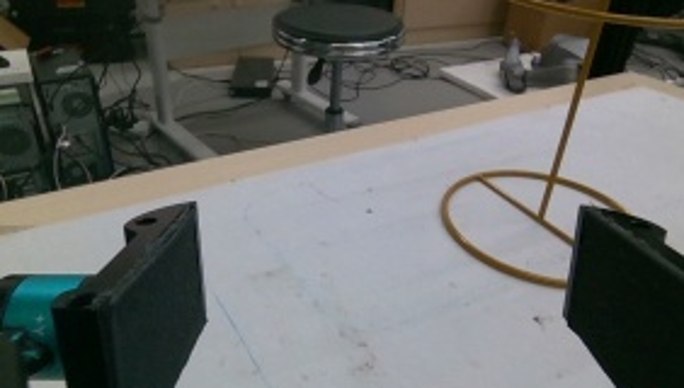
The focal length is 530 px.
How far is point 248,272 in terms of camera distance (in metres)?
0.358

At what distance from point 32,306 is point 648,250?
92mm

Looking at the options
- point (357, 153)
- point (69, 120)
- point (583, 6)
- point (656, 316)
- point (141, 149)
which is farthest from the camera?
point (583, 6)

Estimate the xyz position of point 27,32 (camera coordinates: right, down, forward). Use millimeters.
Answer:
(-1425, -730, 2376)

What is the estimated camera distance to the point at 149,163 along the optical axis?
1.718m

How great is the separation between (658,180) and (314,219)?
33.2cm

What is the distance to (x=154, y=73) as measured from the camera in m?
1.785

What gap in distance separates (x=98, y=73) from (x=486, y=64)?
6.259 ft

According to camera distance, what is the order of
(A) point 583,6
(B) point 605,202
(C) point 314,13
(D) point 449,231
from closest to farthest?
(D) point 449,231, (B) point 605,202, (C) point 314,13, (A) point 583,6

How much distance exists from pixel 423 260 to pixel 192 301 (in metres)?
0.300

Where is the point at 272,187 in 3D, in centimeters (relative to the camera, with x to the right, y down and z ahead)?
(-6.0, -0.5, 45.3)

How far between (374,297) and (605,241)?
259mm

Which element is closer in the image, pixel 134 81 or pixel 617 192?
pixel 617 192

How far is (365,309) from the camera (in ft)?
1.091

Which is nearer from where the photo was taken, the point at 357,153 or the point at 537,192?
the point at 537,192

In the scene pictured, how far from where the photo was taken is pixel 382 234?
40.3 cm

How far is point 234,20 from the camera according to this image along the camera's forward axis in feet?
6.451

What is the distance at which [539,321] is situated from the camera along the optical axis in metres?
0.331

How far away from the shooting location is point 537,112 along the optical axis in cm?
62.6

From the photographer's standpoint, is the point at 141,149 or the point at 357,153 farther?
the point at 141,149

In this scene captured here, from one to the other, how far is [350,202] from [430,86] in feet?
7.132

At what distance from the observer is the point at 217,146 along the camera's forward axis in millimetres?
1893

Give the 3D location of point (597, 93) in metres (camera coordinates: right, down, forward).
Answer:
(0.342, -0.134, 0.711)
